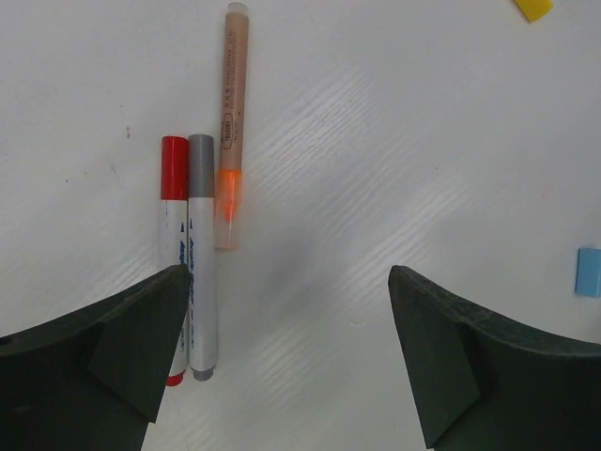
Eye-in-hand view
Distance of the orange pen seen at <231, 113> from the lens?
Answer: 17.8 cm
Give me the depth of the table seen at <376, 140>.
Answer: 20.2 cm
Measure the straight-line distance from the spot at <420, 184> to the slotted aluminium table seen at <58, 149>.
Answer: I don't see any slotted aluminium table in this image.
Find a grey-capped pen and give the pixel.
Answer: <200, 272>
